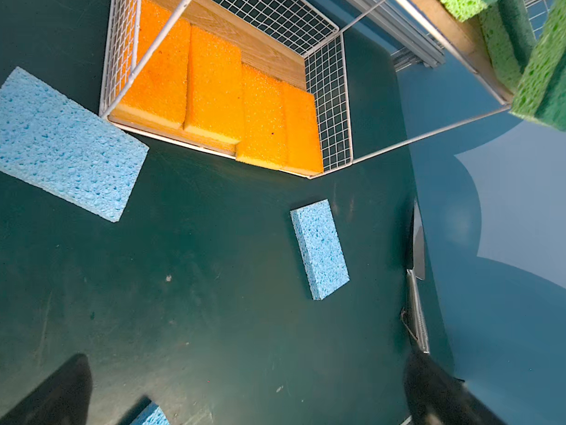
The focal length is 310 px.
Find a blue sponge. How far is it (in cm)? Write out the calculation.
Location: (36, 137)
Endpoints: (37, 187), (75, 102)
Size in the image = √((75 - 37)² + (187 - 102)²) = 93 px
Physical size ≈ 7.2 cm
Depth = focal length · physical size / size in the image = 310 · 7.2 / 93 = 24.0 cm
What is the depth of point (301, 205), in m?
0.444
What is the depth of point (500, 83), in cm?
24.0
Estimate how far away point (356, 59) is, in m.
0.635
